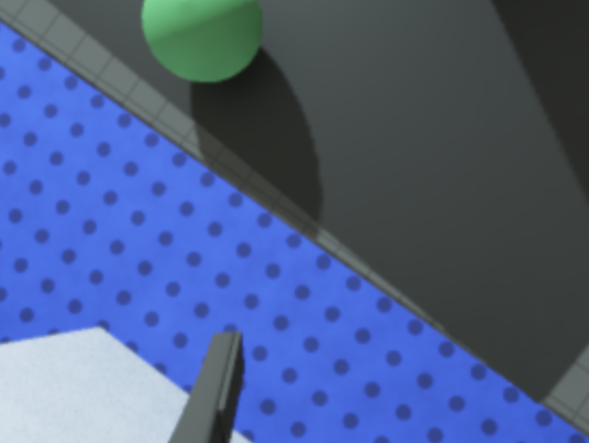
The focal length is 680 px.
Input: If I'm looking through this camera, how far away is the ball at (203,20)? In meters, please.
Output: It's roughly 0.228 meters from the lens.
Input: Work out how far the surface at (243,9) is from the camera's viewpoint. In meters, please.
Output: Roughly 0.234 meters from the viewpoint.
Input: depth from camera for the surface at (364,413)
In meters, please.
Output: 1.031 meters.
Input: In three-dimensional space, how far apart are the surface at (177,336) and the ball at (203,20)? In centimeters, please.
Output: Roughly 90.8 centimeters in a straight line.
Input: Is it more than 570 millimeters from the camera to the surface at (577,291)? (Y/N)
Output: N
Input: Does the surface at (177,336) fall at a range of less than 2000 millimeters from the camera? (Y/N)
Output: Y
